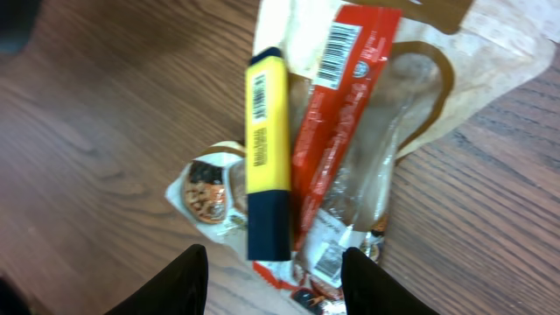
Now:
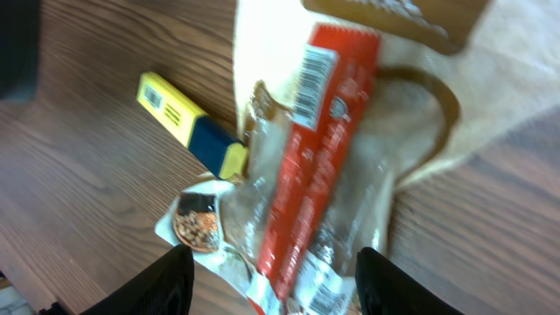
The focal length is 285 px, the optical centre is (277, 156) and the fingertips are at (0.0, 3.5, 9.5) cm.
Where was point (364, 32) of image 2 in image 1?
[386, 11]
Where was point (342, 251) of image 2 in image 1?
[354, 204]
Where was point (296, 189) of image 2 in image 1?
[317, 143]
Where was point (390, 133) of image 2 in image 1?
[398, 99]
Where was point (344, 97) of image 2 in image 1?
[367, 61]
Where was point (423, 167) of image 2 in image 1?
[420, 137]
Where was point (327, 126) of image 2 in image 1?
[351, 86]
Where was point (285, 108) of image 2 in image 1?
[305, 78]
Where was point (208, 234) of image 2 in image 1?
[213, 207]
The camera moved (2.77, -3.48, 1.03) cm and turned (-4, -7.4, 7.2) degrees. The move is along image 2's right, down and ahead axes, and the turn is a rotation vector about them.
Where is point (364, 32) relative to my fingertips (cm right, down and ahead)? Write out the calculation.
Same point in image 1: (386, 11)
Lens distortion: small
Corrected for the turn = (386, 11) rotated by (4, 7.4, -7.2) degrees = (413, -41)
Shift in y = -41 - 32 = -73 px
Pixels from centre = -41 - 156 = -197 px
Depth = (focal length * move down - pixels from centre * move ahead) / shift = (285 * (-3.48) - (-197) * 1.03) / (-73) = (-991.8 - (-202.91)) / (-73) = -788.89 / (-73) = 10.8 cm
Right of the camera = (x - centre x) * depth / focal length = (364 - 277) * 10.8 / 285 = 3.3 cm
Down from the camera = (y - centre y) * depth / focal length = (32 - 156) * 10.8 / 285 = -4.7 cm
From the fingertips = (right, down, depth) - fingertips = (3.3, -4.7, 10.8) - (0.0, 3.5, 9.5) = (3.3, -8.2, 1.3) cm
Would closing now pinch that exact spot? no
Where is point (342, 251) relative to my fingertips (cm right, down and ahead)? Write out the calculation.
Same point in image 1: (354, 204)
Lens distortion: small
Corrected for the turn = (354, 204) rotated by (4, 7.4, -7.2) degrees = (399, 173)
Shift in y = 173 - 251 = -78 px
Pixels from centre = 173 - 156 = 17 px
Depth = (focal length * move down - pixels from centre * move ahead) / shift = (285 * (-3.48) - 17 * 1.03) / (-78) = (-991.8 - 17.51) / (-78) = -1009.31 / (-78) = 12.9 cm
Right of the camera = (x - centre x) * depth / focal length = (342 - 277) * 12.9 / 285 = 2.9 cm
Down from the camera = (y - centre y) * depth / focal length = (251 - 156) * 12.9 / 285 = 4.3 cm
From the fingertips = (right, down, depth) - fingertips = (2.9, 4.3, 12.9) - (0.0, 3.5, 9.5) = (2.9, 0.8, 3.4) cm
Would closing now pinch that exact spot? no
